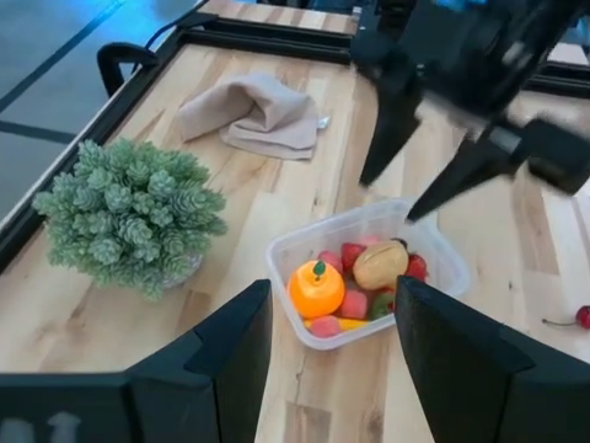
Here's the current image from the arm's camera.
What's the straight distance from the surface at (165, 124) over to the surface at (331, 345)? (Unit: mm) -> 409 mm.
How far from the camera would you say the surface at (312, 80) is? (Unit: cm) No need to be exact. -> 66 cm.
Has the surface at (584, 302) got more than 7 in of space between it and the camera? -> Yes.
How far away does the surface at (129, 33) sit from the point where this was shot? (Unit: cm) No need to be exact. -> 262 cm.
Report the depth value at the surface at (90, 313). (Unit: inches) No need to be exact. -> 15 in.
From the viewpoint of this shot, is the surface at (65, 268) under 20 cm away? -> No.
